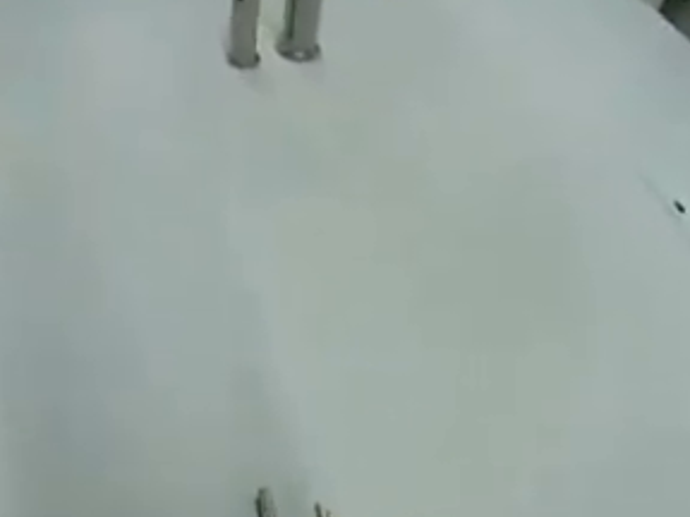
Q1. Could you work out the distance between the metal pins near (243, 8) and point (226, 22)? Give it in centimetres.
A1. Around 6.8cm.

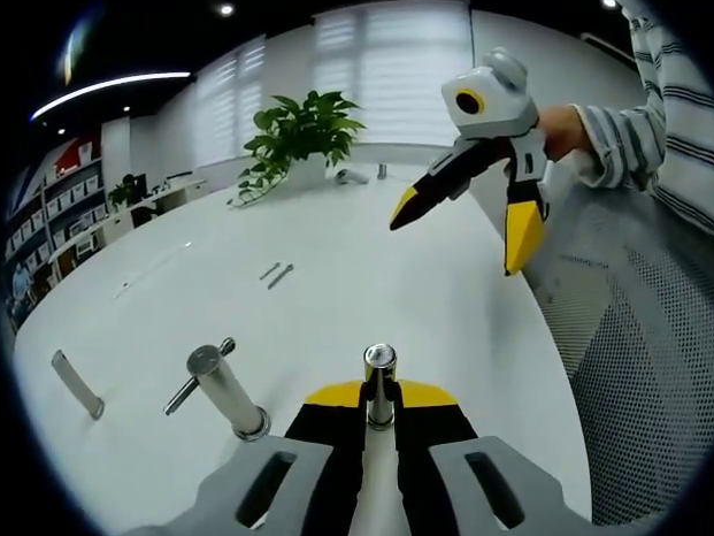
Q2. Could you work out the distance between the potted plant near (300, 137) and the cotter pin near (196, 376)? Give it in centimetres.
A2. Around 75.2cm.

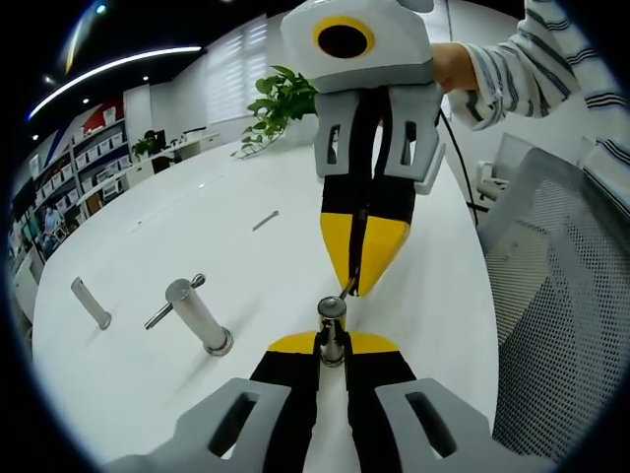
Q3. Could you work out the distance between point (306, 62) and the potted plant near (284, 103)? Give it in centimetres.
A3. Around 68.6cm.

